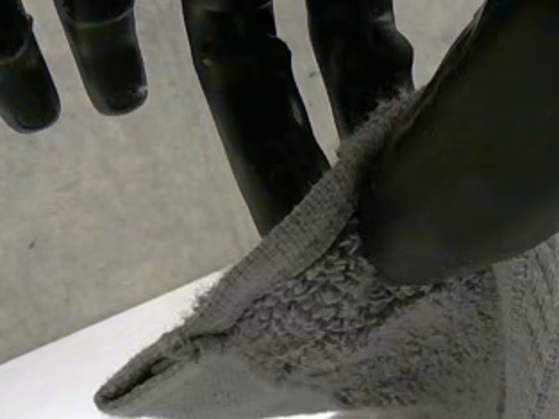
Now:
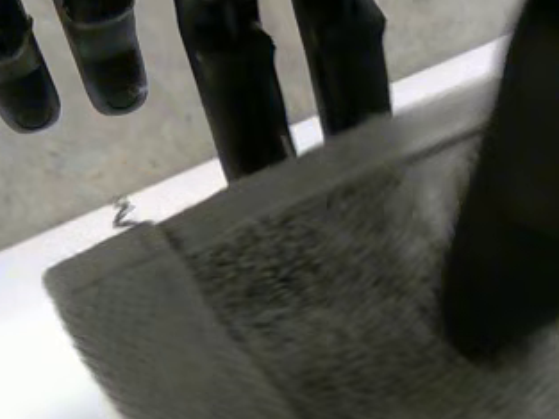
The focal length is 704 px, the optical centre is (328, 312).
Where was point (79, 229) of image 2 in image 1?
[117, 325]
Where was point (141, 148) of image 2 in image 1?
[165, 264]
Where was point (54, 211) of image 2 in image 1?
[100, 310]
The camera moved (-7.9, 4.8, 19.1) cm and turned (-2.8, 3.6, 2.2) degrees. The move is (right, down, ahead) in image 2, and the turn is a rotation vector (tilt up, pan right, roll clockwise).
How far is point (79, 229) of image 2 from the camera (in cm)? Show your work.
Same point in image 1: (117, 325)
Lens distortion: small
Without the rotation = (117, 325) rotated by (2.8, -3.6, -2.2) degrees = (68, 300)
Disparity in y = 300 − 229 = 71 px
Pixels from centre = 300 − 312 = -12 px
Depth = (focal length × move down − pixels from centre × move ahead) / disparity = (704 × 4.8 − (-12) × 19.1) / 71 = (3379.2 − (-229.2)) / 71 = 3608.4 / 71 = 50.8 cm
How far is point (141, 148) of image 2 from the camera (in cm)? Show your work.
Same point in image 1: (165, 264)
Lens distortion: small
Without the rotation = (165, 264) rotated by (2.8, -3.6, -2.2) degrees = (114, 235)
Disparity in y = 235 − 148 = 87 px
Pixels from centre = 235 − 312 = -77 px
Depth = (focal length × move down − pixels from centre × move ahead) / disparity = (704 × 4.8 − (-77) × 19.1) / 87 = (3379.2 − (-1470.7)) / 87 = 4849.9 / 87 = 55.7 cm
